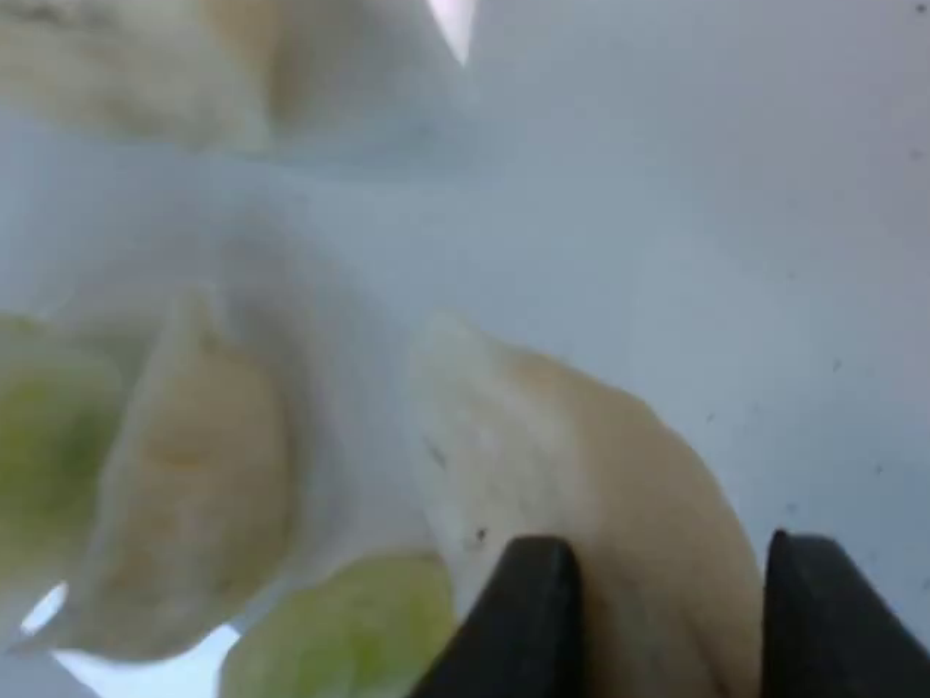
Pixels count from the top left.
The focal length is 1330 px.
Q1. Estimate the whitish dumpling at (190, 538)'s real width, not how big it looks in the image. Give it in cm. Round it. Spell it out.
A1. Three centimetres

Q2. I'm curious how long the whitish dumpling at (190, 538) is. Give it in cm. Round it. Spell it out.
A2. Five centimetres

